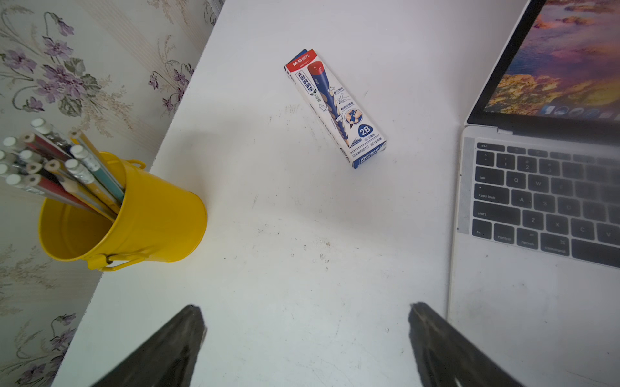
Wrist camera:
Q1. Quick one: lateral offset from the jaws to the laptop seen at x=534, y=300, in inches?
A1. right: 8.2 in

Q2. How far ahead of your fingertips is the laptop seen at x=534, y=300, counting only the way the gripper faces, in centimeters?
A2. 7.2 cm

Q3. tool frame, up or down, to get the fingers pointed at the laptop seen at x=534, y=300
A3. down

